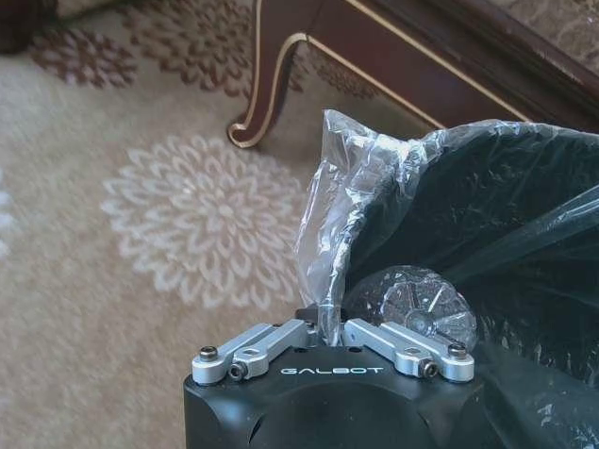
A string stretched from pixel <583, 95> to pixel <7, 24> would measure 1.026 m.
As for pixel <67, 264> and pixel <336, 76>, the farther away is pixel <336, 76>.
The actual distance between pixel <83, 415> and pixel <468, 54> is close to 0.772 m.
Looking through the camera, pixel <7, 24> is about 0.724 m away.
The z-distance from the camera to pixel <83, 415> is 0.482 m.
